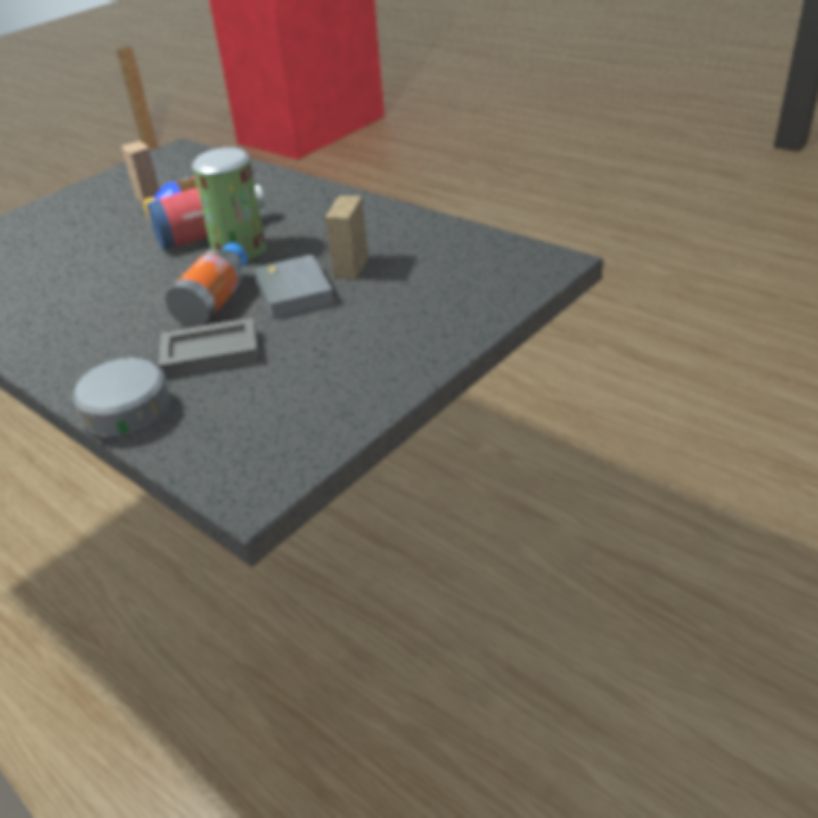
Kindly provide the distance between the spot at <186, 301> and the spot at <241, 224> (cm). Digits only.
15

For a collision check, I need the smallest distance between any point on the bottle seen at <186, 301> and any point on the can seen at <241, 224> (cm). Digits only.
2

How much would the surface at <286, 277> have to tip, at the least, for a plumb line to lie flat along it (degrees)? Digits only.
89

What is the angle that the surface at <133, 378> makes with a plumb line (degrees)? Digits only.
90

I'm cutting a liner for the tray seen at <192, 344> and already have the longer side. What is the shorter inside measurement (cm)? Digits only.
4

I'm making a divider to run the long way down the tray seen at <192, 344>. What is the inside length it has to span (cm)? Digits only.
8

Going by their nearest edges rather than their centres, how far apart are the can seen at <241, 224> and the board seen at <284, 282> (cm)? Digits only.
5

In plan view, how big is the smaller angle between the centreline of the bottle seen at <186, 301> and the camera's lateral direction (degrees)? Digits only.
73

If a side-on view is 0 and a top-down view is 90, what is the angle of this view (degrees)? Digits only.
38

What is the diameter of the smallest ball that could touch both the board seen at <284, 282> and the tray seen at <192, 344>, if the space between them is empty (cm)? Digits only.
3

